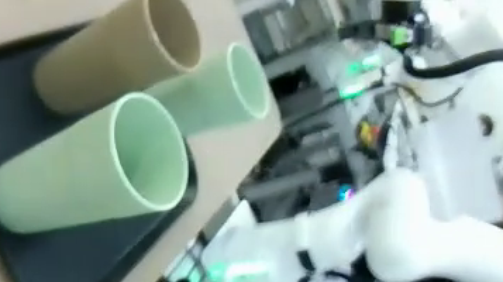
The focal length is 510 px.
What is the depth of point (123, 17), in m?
0.43
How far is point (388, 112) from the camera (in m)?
2.62
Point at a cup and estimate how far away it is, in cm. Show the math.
Location: (86, 185)
Edge pixels: (64, 130), (110, 217)
Apparent size = √((110 - 64)² + (217 - 130)²) = 98 px
Real size ≈ 7.1 cm
Distance = focal length · real size / apparent size = 510 · 7.1 / 98 = 36.9 cm
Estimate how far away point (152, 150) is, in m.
0.41
